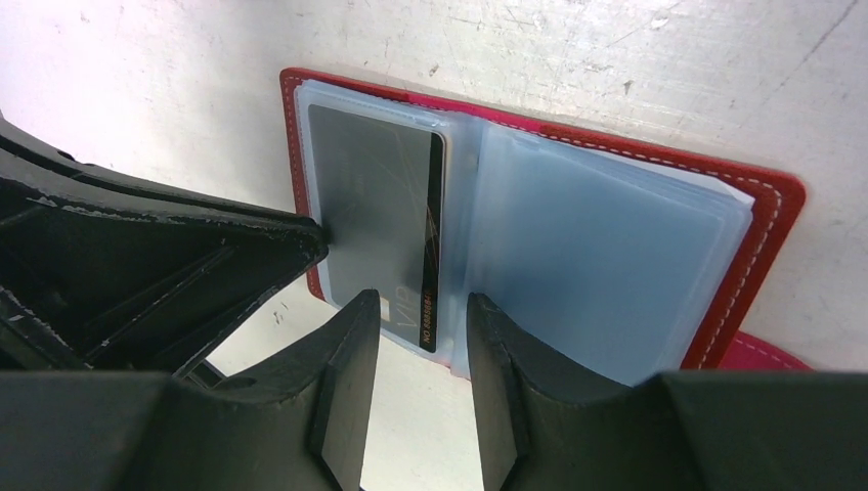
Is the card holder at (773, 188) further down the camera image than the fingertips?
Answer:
no
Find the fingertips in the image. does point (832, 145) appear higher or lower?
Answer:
higher
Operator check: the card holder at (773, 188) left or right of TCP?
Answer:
right
